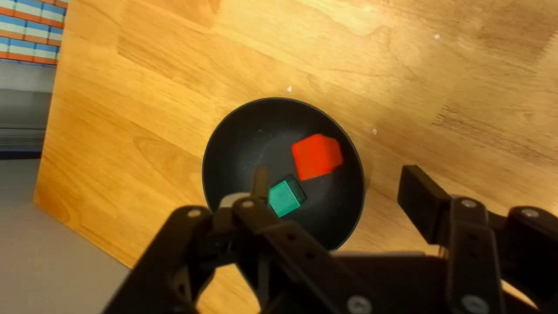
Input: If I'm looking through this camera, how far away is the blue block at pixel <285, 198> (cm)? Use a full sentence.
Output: The blue block at pixel <285, 198> appears at a camera distance of 35.9 cm.
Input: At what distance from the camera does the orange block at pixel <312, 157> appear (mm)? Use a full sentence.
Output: In camera coordinates, the orange block at pixel <312, 157> has a depth of 337 mm.
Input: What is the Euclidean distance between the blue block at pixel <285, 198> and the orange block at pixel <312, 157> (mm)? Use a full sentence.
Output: The 3D distance between the blue block at pixel <285, 198> and the orange block at pixel <312, 157> comes to 58 mm.
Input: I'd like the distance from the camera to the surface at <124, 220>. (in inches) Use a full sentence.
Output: The surface at <124, 220> has a depth from the camera of 19.0 in.
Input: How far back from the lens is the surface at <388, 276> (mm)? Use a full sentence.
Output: The surface at <388, 276> sits 87 mm from the camera.
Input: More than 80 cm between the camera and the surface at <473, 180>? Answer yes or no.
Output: no
